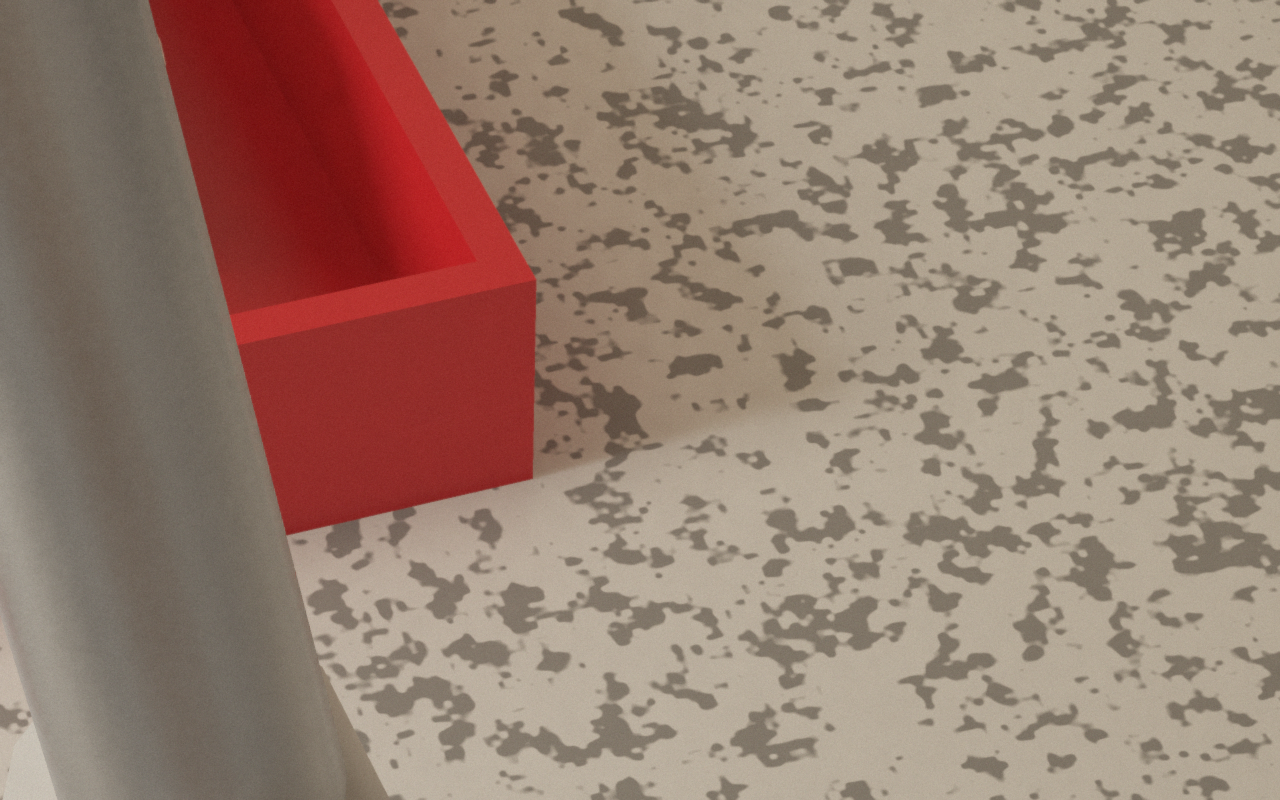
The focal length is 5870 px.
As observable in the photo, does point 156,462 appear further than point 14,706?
No

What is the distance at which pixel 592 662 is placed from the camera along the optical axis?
1.65 m

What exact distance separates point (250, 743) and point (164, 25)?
55.3 centimetres

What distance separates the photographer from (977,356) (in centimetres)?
175.3

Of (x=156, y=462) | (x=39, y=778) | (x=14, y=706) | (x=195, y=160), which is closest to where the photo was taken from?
(x=156, y=462)

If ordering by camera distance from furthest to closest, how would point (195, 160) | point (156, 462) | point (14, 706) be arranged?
point (195, 160) > point (14, 706) > point (156, 462)

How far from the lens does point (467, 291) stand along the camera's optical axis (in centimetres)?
165.2

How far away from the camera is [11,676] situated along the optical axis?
5.370 feet

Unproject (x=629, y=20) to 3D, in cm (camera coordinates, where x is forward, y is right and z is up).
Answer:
(187.5, -0.3, 12.1)

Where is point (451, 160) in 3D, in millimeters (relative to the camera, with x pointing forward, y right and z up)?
(1697, -54, 69)

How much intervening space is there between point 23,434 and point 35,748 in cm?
17.4

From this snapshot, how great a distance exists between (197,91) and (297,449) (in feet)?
0.68

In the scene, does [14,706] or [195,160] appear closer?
[14,706]

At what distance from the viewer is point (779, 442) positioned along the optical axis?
1721mm

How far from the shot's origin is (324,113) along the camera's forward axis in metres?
1.79

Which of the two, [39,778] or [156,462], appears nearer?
[156,462]

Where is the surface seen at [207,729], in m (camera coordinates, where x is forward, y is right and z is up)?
(1.339, -0.099, -0.075)

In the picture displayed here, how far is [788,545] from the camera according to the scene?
168.6 cm

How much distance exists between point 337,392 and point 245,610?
33.5cm

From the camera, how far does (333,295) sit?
64.93 inches

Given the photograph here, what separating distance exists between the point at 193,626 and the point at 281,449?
13.70 inches

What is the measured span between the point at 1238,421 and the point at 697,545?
0.560ft

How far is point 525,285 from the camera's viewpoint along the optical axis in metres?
1.66
